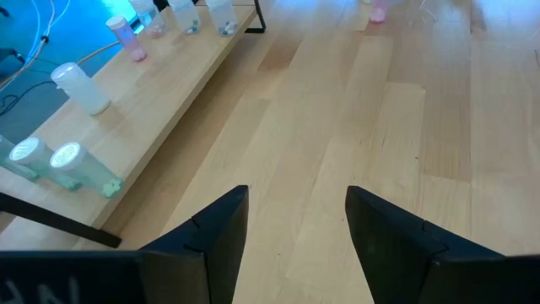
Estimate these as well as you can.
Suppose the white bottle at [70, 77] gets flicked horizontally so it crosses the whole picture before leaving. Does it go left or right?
right

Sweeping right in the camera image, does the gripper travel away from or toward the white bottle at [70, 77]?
away from

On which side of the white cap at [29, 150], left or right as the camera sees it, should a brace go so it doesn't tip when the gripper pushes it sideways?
left

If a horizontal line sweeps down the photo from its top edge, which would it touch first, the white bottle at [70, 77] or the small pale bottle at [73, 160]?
the white bottle

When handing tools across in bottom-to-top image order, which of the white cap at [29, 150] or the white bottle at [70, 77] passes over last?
the white bottle

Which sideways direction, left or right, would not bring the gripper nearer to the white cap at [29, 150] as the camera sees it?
right

